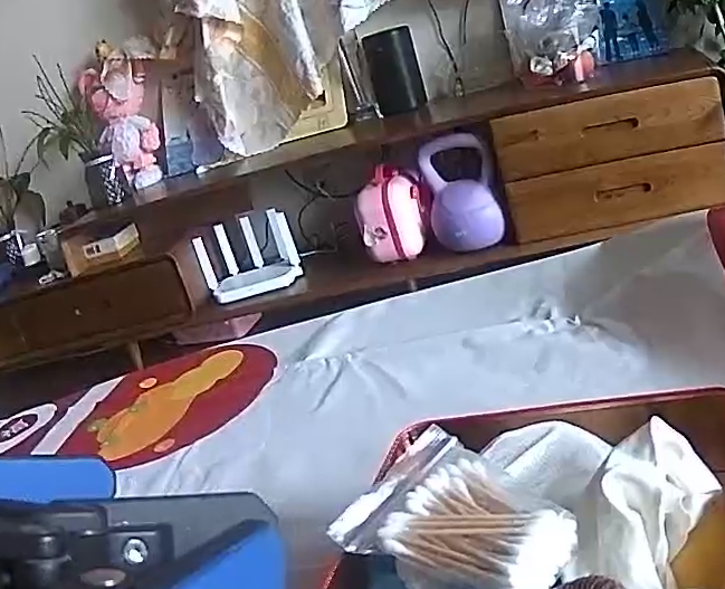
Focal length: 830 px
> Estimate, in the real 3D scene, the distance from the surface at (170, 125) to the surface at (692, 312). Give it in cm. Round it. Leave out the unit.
196
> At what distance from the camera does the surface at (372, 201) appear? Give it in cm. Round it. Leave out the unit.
192
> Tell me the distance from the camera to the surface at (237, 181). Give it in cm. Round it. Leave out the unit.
203
